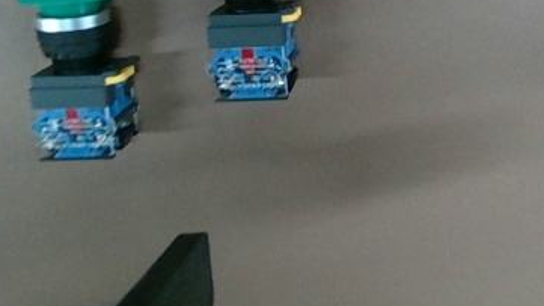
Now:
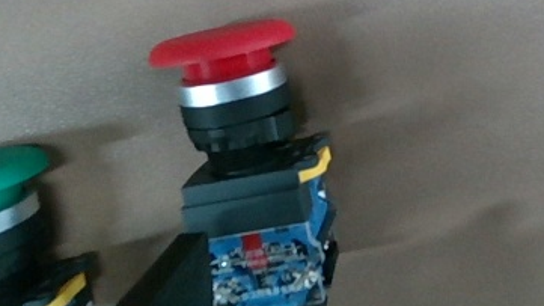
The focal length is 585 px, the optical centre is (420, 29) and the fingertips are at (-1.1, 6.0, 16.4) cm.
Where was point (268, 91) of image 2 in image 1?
out of view
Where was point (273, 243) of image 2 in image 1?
[260, 56]
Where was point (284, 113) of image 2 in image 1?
out of view
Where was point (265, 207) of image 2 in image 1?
[258, 34]
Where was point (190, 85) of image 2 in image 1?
out of view
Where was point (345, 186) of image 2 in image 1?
[309, 35]
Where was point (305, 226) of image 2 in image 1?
[281, 49]
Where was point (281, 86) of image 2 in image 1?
out of view
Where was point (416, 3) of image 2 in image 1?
out of view
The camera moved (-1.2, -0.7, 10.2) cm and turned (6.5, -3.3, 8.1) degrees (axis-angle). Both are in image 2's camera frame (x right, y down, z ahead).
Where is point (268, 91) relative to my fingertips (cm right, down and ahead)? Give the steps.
Match in image 1: out of view, so can't triangulate
Depth ≈ 16.0 cm
Right of the camera = (x − centre x) × depth / focal length = (268 − 420) × 16.0 / 585 = -4.2 cm
Down from the camera = (y − centre y) × depth / focal length = (91 − 29) × 16.0 / 585 = 1.7 cm
Offset = (right, down, depth) − fingertips = (-4.2, 1.7, 16.0) − (-1.1, 6.0, 16.4) = (-3.1, -4.3, -0.4) cm
Would the fingertips close on that exact spot? no
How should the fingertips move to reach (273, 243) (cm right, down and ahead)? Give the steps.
Match in image 1: (260, 56)
Lens distortion: small
Corrected for the turn = (260, 56) rotated by (-6.5, 3.3, -8.1) degrees = (304, 142)
Disparity in y = 142 − 243 = -101 px
Pixels from centre = 142 − 29 = 113 px
Depth = (focal length × move down − pixels from centre × move ahead) / disparity = (585 × (-0.7) − 113 × 10.2) / (-101) = (-409.5 − 1152.6) / (-101) = -1562.1 / (-101) = 15.5 cm
Right of the camera = (x − centre x) × depth / focal length = (273 − 420) × 15.5 / 585 = -3.9 cm
Down from the camera = (y − centre y) × depth / focal length = (243 − 29) × 15.5 / 585 = 5.7 cm
Offset = (right, down, depth) − fingertips = (-3.9, 5.7, 15.5) − (-1.1, 6.0, 16.4) = (-2.8, -0.3, -0.9) cm
Would the fingertips close on that exact spot? maybe
